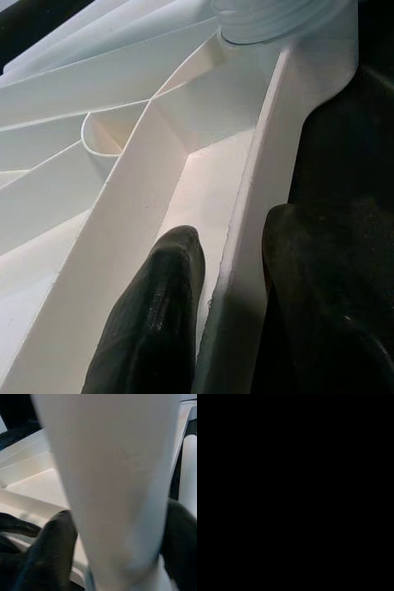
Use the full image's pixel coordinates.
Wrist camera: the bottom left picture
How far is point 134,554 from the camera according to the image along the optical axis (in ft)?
0.22

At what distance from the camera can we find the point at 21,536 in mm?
174

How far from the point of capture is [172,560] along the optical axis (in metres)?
0.06

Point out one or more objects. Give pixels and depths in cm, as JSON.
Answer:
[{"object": "leg", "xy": [116, 497], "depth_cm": 5.5}]

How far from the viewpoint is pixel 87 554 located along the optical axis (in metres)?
0.08

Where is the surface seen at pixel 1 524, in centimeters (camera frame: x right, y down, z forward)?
(-9.5, 3.2, 16.1)

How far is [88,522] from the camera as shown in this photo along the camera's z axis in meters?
0.06

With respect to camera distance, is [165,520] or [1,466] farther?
[1,466]

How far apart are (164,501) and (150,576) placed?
3.8cm

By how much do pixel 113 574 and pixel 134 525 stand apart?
29 millimetres

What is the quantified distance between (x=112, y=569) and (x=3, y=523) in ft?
0.44

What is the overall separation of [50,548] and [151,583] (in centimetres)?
5.1

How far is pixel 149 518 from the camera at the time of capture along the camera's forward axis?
0.06 m

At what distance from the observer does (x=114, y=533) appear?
0.06 m

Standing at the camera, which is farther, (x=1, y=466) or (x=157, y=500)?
(x=1, y=466)

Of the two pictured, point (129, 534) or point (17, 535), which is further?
point (17, 535)

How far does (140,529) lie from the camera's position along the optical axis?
0.204ft

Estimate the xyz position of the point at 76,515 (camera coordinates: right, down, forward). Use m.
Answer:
(-0.009, 0.009, 0.064)
